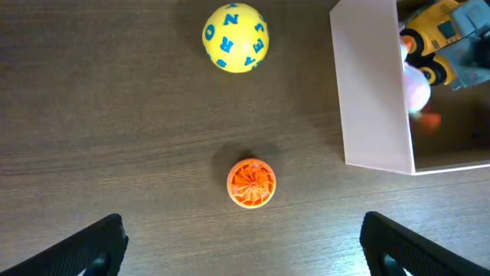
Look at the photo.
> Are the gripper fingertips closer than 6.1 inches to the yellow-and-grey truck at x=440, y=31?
No.
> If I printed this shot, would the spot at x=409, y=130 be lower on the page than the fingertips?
No.
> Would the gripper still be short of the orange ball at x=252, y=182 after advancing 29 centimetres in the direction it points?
No.
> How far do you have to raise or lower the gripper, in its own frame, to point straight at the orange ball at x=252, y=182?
3.2 inches down.
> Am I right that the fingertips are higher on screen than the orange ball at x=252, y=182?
No.
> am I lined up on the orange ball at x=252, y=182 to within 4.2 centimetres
No.
